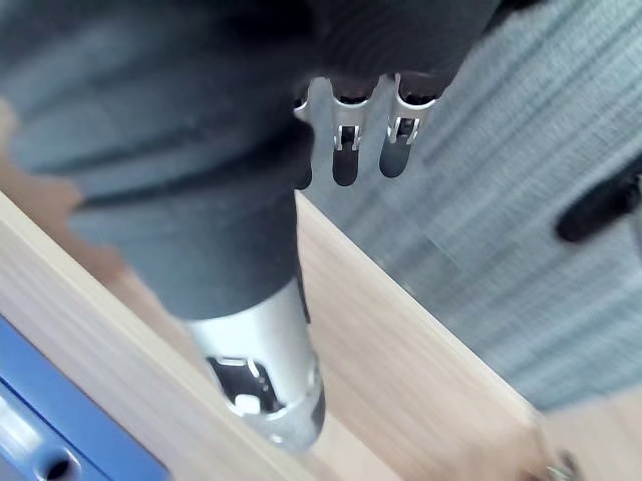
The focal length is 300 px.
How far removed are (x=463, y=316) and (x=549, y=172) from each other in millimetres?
298

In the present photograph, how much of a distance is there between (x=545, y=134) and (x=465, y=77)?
0.155 metres

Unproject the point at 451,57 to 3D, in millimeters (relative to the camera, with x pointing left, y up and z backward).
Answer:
(-30, 42, -66)

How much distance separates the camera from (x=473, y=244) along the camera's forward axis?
1.862 ft

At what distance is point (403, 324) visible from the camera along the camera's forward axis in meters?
0.617

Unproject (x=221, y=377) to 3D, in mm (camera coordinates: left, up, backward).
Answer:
(20, -27, -66)

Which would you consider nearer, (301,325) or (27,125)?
(27,125)

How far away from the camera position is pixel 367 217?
62.1 cm

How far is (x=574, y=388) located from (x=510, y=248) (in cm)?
31.6

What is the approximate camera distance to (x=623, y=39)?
1.357 ft

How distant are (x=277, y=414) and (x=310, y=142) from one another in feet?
0.202

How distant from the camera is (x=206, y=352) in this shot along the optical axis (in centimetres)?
6.3

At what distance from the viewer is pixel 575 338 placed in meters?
0.558

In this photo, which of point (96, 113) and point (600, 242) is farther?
point (600, 242)

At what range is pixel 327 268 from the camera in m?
0.647

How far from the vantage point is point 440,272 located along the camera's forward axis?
604 mm

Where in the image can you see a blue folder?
(60,441)

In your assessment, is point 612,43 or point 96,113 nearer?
point 96,113
